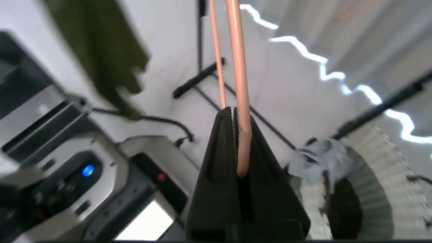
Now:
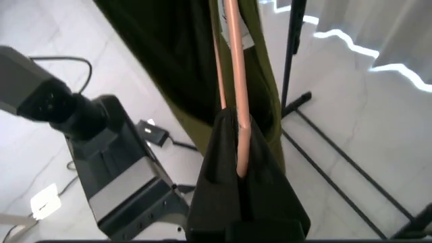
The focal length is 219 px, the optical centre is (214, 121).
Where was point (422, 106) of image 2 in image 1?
[306, 69]
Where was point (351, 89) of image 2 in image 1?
[257, 55]
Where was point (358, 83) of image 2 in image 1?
[262, 50]
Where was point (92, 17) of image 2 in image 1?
out of view
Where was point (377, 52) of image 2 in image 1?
[276, 25]
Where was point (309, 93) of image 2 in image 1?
[223, 59]
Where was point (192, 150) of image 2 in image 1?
[112, 115]
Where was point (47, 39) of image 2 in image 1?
out of view
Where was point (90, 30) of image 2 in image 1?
out of view
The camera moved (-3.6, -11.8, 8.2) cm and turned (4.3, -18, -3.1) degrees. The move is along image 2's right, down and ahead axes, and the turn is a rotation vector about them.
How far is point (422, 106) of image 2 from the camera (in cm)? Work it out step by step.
Same point in image 1: (306, 69)
Lens distortion: too large to triangulate
Estimated depth ≈ 106.3 cm
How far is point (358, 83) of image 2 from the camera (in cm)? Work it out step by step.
Same point in image 1: (262, 50)
Lens distortion: small
With the camera's turn undone = (262, 50) rotated by (-4.3, 18, 3.1) degrees = (344, 65)
Shift in y = 65 - 83 = -18 px
Pixels from centre = 65 - 121 = -56 px
Depth = (focal length * move down - pixels from centre * move ahead) / shift = (219 * (-11.8) - (-56) * 8.2) / (-18) = (-2584.2 - (-459.2)) / (-18) = -2125 / (-18) = 118.1 cm
